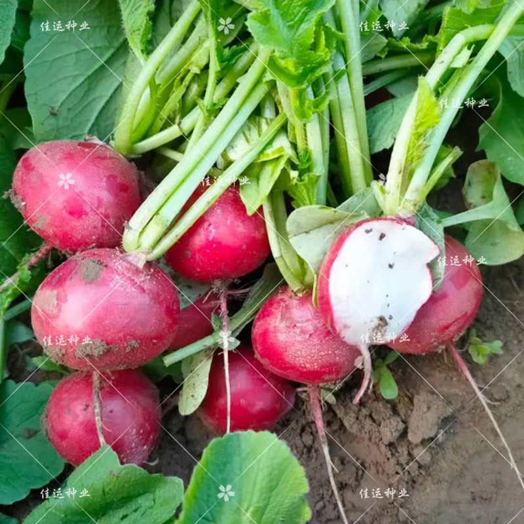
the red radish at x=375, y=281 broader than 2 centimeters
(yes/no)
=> Yes.
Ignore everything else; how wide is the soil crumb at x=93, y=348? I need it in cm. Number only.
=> 0.5
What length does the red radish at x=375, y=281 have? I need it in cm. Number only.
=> 6.3
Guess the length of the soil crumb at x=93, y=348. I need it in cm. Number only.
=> 1.4
